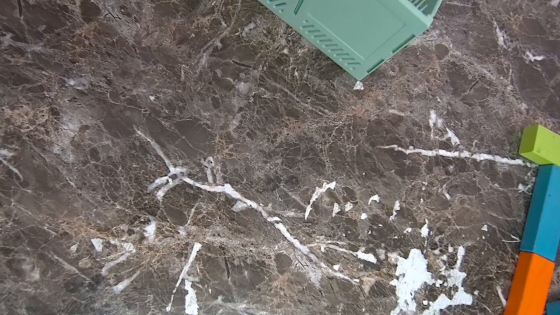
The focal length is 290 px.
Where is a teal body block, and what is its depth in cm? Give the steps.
Location: (554, 183)
Edge pixels: (537, 254), (557, 166)
Span in pixels = sqrt((557 - 537)^2 + (254 - 166)^2) = 90 px
Real span ≈ 9.0 cm
Depth = focal length * real span / span in pixels = 290 * 9.0 / 90 = 29.0 cm
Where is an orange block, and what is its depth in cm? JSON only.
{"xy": [533, 272], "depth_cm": 29.2}
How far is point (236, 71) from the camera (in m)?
0.26
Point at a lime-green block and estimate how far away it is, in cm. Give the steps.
Location: (545, 146)
Edge pixels: (543, 164), (558, 134)
Span in pixels = sqrt((558 - 543)^2 + (164 - 134)^2) = 34 px
Real span ≈ 3.4 cm
Depth = focal length * real span / span in pixels = 290 * 3.4 / 34 = 29.0 cm
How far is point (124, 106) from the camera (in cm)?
23.8
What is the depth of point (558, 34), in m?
0.34
